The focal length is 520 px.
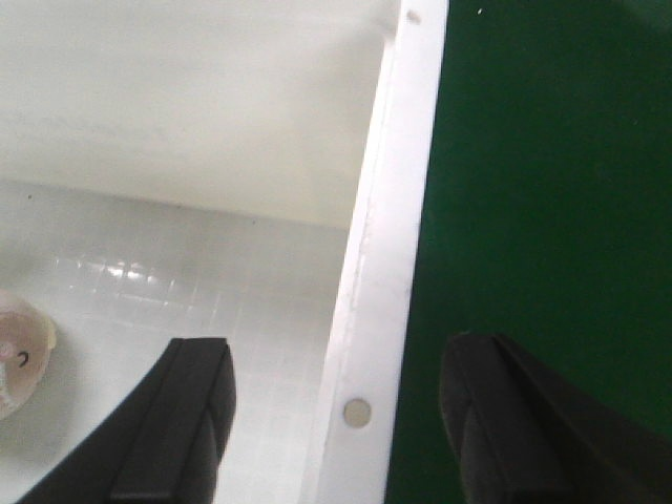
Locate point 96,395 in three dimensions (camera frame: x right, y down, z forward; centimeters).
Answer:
(-15.2, 10.0, 33.0)

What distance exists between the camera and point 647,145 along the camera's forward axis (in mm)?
430

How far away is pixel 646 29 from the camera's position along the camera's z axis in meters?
0.467

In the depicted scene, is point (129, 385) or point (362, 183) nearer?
point (362, 183)

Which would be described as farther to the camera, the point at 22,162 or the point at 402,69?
the point at 22,162

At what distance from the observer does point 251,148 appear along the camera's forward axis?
277 mm

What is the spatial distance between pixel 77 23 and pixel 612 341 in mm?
382

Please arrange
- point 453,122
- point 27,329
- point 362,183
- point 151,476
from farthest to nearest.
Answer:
point 453,122
point 27,329
point 362,183
point 151,476

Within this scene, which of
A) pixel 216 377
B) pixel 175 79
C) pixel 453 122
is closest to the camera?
pixel 216 377

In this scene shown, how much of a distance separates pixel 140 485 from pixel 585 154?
0.439 m

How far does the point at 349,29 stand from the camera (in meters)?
0.192

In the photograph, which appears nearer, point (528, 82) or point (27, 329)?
point (27, 329)

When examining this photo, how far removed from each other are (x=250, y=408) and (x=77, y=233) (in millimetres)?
174

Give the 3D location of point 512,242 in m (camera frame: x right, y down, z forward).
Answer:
(0.137, 0.005, 0.404)

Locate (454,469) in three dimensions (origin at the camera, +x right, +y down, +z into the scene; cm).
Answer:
(7.8, 15.6, 34.9)

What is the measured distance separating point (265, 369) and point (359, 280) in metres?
0.206

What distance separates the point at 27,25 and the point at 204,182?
0.408 ft

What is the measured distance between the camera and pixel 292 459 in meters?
0.307

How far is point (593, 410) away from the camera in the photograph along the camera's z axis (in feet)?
0.284

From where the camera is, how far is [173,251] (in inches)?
13.94

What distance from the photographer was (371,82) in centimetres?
21.2

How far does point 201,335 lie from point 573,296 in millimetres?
270

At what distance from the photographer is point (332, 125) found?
243 mm
